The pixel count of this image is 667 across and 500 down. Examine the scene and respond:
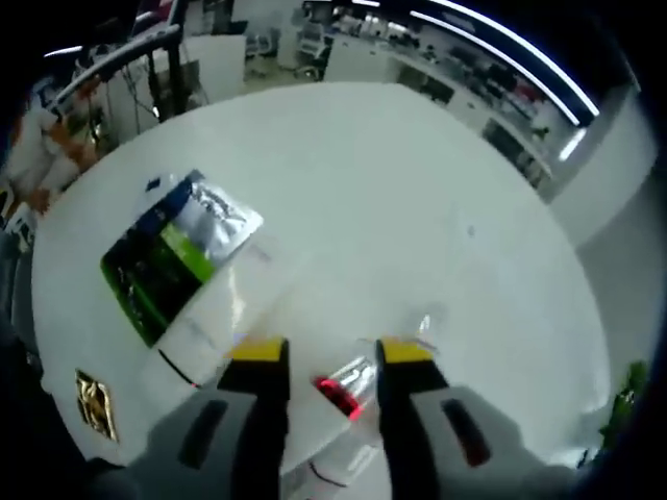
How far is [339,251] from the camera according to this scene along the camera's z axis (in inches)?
8.03

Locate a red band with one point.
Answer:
(339, 390)

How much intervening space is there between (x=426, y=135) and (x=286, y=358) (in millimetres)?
486

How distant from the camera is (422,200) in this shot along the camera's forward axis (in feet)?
0.90

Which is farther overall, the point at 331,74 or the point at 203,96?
the point at 331,74

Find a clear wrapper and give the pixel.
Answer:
(428, 328)

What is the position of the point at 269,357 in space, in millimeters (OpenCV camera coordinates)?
(-27, 48, 82)

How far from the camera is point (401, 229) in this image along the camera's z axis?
23.7cm

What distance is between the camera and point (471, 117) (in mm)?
1446

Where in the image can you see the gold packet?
(94, 402)

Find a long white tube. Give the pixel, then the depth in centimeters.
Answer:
(218, 319), 13.0 centimeters

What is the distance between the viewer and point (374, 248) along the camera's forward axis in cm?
21.5

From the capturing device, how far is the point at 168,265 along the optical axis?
154mm

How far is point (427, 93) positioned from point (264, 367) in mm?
3375

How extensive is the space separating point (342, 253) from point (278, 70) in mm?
3655

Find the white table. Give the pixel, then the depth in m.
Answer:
[396,189], 0.272 m

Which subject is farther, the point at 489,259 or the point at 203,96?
the point at 203,96

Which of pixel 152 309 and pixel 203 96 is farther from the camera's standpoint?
pixel 203 96

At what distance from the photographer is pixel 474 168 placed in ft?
1.28

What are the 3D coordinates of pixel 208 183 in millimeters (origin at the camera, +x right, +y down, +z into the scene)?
(-138, -70, 209)

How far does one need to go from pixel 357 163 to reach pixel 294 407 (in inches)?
11.27

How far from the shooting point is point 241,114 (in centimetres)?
30.1
